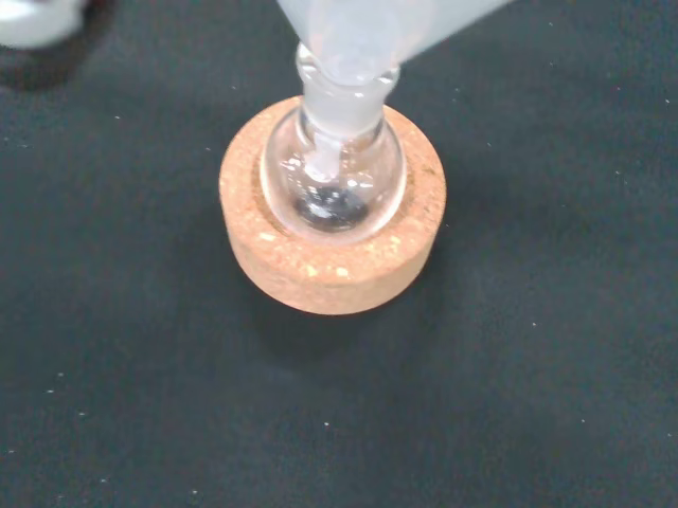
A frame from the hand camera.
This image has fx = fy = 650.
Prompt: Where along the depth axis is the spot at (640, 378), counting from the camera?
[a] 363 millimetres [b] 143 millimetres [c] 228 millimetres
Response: c

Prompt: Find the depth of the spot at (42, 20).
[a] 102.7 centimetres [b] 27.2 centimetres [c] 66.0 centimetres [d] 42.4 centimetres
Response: b

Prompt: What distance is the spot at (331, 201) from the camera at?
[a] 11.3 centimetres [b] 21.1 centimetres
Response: b

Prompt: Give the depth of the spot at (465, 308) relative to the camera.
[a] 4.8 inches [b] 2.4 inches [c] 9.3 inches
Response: c

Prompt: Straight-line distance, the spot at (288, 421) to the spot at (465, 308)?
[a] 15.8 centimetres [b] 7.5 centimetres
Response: b

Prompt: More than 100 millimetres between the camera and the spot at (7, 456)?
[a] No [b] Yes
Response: b

